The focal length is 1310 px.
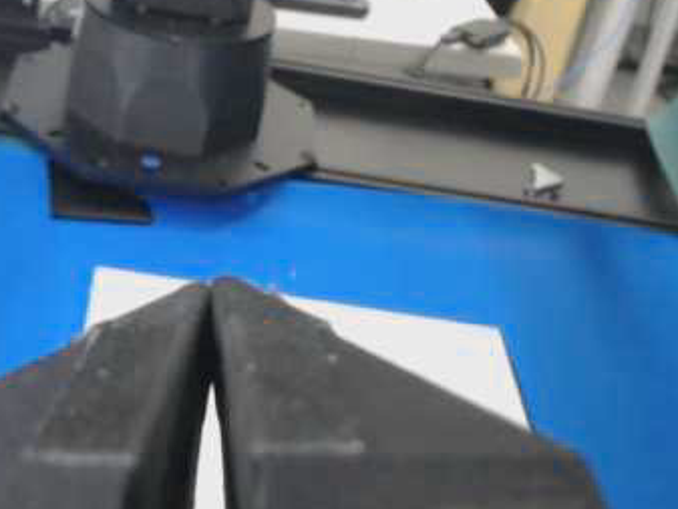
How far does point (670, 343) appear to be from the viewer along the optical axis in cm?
77.9

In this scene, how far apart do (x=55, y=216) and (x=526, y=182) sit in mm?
355

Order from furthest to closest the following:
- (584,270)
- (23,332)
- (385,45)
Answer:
(385,45) > (584,270) > (23,332)

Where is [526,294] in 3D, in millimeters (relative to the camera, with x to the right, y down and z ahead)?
(111, 24, 793)

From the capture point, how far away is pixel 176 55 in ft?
2.451

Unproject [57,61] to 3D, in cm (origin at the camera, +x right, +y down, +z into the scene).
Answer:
(-18.8, -12.9, 86.3)

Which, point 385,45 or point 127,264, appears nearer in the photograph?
point 127,264

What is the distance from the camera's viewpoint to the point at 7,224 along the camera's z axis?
0.731 m

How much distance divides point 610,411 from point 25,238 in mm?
332

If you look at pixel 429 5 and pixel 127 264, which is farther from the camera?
pixel 429 5

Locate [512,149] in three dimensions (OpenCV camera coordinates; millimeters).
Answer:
(128, -78, 988)

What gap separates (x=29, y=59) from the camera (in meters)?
0.858

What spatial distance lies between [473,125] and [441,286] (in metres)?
0.261

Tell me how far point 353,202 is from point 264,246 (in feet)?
0.311

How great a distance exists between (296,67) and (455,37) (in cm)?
23.2

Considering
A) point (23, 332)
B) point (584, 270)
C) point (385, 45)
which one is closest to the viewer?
point (23, 332)

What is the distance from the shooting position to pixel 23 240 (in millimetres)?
720

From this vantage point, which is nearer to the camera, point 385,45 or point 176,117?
point 176,117

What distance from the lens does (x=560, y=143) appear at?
101.9 cm

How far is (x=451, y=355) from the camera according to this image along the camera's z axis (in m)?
0.710

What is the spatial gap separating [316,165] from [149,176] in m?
0.131

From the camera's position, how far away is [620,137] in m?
1.036

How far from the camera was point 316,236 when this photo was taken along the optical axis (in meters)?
0.800
